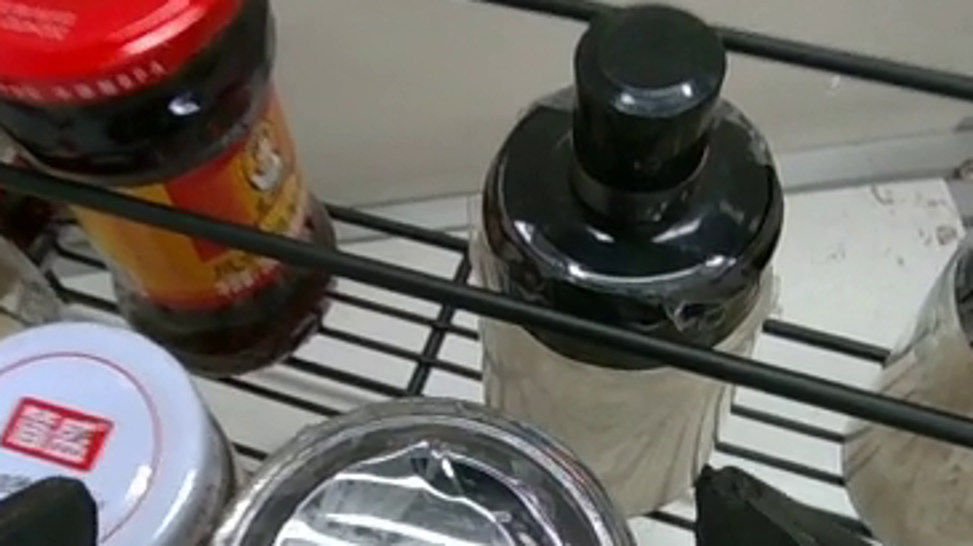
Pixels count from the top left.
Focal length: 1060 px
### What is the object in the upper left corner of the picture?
A red-lidded jar of dark sauce

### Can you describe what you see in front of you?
Several jars and bottles with different lids are standing at a black wire rack, with dark gripper fingertips at the bottom edge of the view.

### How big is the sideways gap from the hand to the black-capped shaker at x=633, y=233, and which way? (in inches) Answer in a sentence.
The lateral shift required before the jaws line up with the black-capped shaker at x=633, y=233 is 1.7 inches to the right.

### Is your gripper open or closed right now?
The gripper is open, with its two fingers spread well apart.

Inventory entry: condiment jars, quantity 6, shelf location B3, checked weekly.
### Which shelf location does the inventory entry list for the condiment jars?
Shelf B3

